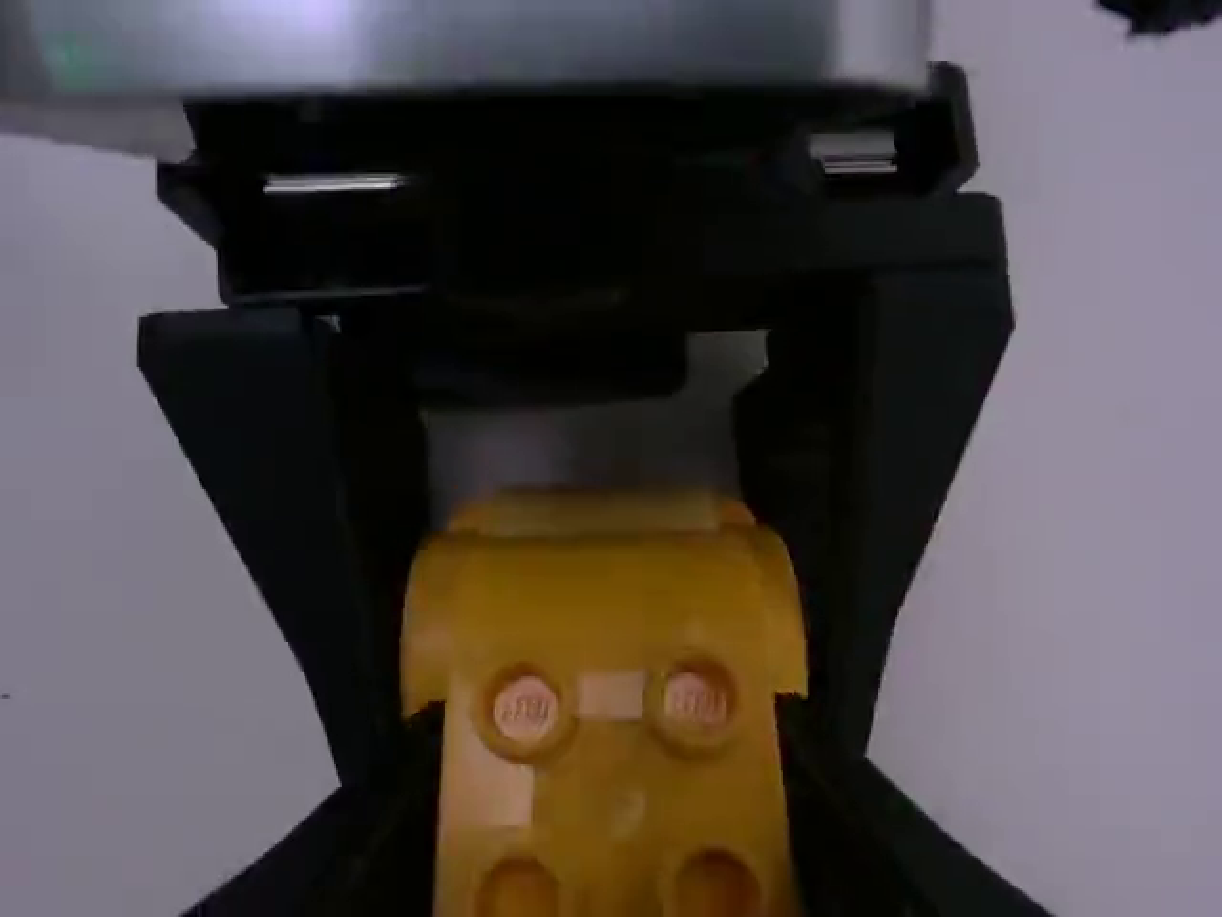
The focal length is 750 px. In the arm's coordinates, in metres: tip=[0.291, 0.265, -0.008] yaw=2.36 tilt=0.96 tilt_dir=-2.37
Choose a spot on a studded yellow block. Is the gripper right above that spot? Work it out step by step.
Studded yellow block: pixel (608, 640)
Where the gripper would land: (618, 741)
Gap right in the image: about -0.001 m
Gap up in the image: about 0.006 m
Image right, in the arm's axes = (cos(yaw), sin(yaw)) = (cos(2.36), sin(2.36)) = (-0.710, 0.704)
Image up, in the arm's axes = (-sin(yaw), cos(yaw)) = (-0.704, -0.710)
Move = gap right * image right + gap up * image up = -0.001 * (-0.710, 0.704) + 0.006 * (-0.704, -0.710) = (-0.004, -0.005) m
New position = tip + move = (0.291, 0.265) + (-0.004, -0.005) = (0.287, 0.260) m
Length of the move = sqrt((-0.004)^2 + (-0.005)^2) = 0.006 m
Lined up (within 0.02 m)? 0.006 < 0.02, so yes
